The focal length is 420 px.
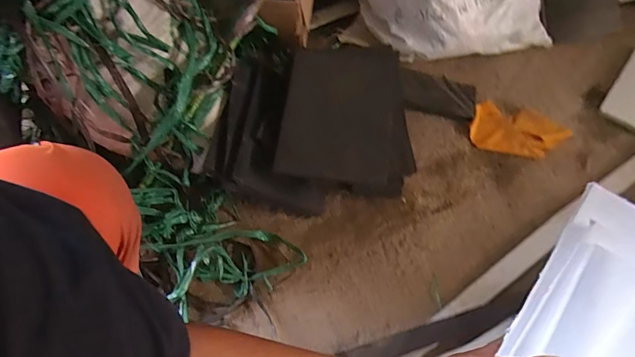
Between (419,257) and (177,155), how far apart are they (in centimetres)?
48.0

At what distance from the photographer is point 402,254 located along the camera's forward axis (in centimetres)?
78.2

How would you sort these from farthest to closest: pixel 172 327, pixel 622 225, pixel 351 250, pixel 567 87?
1. pixel 567 87
2. pixel 351 250
3. pixel 622 225
4. pixel 172 327

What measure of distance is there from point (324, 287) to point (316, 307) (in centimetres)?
3.8

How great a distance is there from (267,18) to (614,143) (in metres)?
0.77

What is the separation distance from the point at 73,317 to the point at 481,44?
99.5 cm

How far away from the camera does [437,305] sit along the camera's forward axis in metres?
0.74

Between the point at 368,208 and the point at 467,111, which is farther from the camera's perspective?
the point at 467,111

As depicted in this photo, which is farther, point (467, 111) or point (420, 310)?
point (467, 111)

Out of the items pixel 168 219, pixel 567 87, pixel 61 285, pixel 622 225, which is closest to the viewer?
pixel 61 285

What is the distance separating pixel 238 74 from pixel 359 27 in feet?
1.19

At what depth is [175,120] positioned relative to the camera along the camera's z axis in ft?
2.32

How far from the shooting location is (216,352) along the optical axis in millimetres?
337

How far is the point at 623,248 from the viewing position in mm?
419

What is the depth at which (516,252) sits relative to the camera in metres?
0.77

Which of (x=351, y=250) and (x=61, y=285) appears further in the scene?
(x=351, y=250)

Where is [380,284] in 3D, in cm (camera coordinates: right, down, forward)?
(11.2, 19.1, 75.5)

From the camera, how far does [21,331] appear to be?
0.22 m

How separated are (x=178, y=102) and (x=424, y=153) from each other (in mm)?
502

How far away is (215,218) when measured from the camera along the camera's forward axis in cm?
76.1

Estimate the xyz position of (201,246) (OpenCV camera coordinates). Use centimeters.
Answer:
(-19.7, 11.5, 68.9)

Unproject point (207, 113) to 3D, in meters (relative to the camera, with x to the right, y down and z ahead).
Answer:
(-0.206, -0.121, 0.766)

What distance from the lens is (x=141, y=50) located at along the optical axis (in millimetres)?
703
